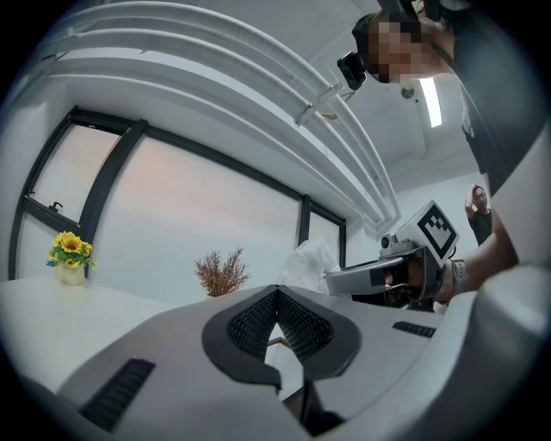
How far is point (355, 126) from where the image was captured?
0.769 meters

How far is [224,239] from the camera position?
0.945 m

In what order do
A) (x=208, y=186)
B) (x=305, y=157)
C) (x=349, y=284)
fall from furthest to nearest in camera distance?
(x=305, y=157), (x=208, y=186), (x=349, y=284)

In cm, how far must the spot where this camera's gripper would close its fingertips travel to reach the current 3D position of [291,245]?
121.6

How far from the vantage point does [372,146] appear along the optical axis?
90.6cm

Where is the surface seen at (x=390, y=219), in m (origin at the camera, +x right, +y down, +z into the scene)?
(2.244, -0.048, 2.080)

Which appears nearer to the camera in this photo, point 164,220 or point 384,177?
point 164,220

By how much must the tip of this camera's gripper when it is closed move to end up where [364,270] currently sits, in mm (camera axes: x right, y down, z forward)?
(87, -1, 9)

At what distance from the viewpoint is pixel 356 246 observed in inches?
66.76

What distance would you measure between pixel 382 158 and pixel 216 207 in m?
3.313

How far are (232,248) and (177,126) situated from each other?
1.045 meters

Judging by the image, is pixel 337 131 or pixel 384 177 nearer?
pixel 384 177

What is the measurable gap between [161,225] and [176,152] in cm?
58.3

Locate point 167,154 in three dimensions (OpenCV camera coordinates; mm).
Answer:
(-852, -525, 773)

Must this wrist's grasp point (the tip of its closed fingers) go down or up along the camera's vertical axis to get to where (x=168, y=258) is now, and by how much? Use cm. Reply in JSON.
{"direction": "down", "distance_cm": 19.4}

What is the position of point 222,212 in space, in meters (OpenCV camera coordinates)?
(-0.423, -0.073, 0.974)

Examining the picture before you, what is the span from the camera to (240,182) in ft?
3.628

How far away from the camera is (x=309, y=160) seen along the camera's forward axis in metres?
1.202

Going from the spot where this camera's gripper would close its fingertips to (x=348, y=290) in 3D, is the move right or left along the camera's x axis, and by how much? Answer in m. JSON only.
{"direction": "right", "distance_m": 0.071}

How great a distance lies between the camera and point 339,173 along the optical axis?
1.342 meters

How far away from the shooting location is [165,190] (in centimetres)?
75.0

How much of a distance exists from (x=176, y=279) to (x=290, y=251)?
1.000 meters

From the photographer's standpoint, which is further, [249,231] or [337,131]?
[337,131]

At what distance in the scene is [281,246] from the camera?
122.8cm

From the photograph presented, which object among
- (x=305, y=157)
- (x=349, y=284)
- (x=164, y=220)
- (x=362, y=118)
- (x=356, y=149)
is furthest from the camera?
(x=356, y=149)

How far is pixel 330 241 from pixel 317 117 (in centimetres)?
145.4

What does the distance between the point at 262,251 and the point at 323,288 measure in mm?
990
